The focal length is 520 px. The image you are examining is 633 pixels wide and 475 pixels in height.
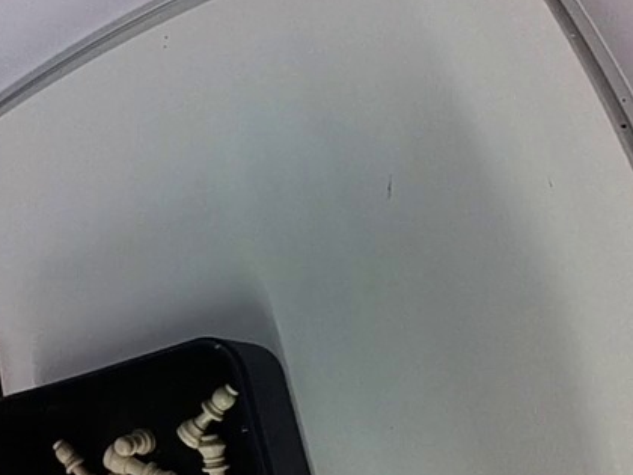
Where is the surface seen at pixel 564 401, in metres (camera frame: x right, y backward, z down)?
(0.126, -0.233, 0.083)

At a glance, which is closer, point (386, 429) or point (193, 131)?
point (386, 429)

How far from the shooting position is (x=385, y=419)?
25.5 cm

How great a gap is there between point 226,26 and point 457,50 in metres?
0.163

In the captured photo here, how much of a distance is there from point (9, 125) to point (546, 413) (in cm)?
45.6

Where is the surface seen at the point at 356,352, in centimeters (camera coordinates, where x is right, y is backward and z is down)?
(2.1, -26.8, 6.0)

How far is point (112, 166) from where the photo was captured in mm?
345

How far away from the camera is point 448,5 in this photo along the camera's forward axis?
309 mm

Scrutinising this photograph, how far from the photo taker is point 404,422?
0.827 ft

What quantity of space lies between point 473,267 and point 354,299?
2.59 inches

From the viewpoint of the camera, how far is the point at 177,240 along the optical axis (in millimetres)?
315

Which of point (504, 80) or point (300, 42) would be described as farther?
point (300, 42)

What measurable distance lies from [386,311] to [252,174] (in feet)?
0.381

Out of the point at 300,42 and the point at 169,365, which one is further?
the point at 300,42

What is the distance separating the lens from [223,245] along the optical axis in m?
0.305

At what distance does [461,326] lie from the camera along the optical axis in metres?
0.257

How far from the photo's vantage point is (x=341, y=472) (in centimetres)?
25.4

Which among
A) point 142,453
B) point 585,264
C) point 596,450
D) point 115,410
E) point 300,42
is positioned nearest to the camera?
point 596,450

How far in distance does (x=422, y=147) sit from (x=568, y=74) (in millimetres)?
103

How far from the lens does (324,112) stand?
1.018 ft

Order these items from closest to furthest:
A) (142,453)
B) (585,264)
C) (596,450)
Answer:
(596,450), (585,264), (142,453)

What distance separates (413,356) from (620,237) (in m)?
0.130

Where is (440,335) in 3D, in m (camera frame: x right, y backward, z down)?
(0.064, -0.259, 0.050)
